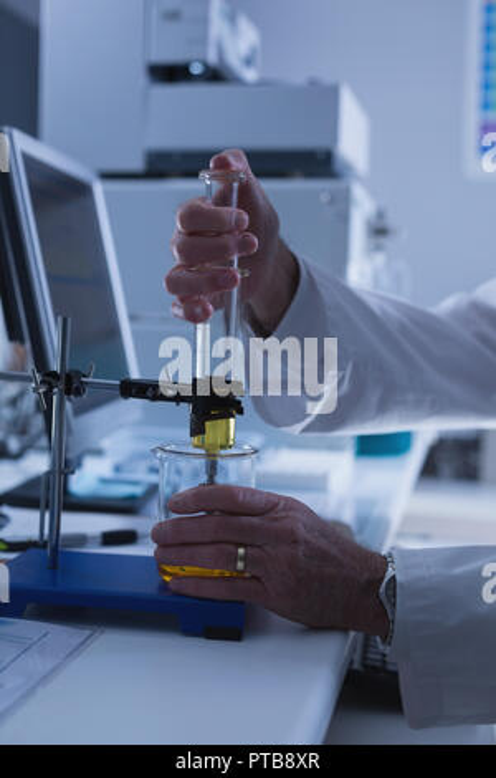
Weighing the monitor screen against the metal rod at (58, 442) for camera distance, the nearer is the metal rod.
Relative to the camera, the glass beaker sits at a depth of 101.6 cm.
The real-world distance between the glass beaker at (194, 475) and the metal rod at (58, 442) is approximately 11.7 cm.
